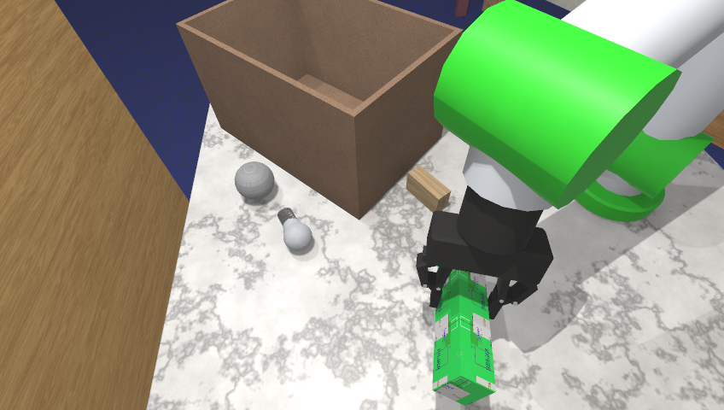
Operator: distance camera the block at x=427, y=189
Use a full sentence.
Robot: The image puts the block at x=427, y=189 at a depth of 59.1 cm.
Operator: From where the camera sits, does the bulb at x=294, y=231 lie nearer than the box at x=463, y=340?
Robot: No.
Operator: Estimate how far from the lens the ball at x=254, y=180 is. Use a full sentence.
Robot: The camera sees the ball at x=254, y=180 at a depth of 59.1 cm.
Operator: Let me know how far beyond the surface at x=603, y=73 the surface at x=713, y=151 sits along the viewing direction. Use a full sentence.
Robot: Relative to the surface at x=603, y=73, the surface at x=713, y=151 is further back by 149.4 cm.
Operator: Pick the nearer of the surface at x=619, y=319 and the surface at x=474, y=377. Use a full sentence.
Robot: The nearer to the camera, of the surface at x=619, y=319 and the surface at x=474, y=377, is the surface at x=474, y=377.
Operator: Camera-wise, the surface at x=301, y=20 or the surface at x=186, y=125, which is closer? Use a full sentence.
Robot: Measured from the camera, the closer of the surface at x=301, y=20 and the surface at x=186, y=125 is the surface at x=301, y=20.
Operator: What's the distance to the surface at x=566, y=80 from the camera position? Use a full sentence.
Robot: The surface at x=566, y=80 sits 21.3 cm from the camera.
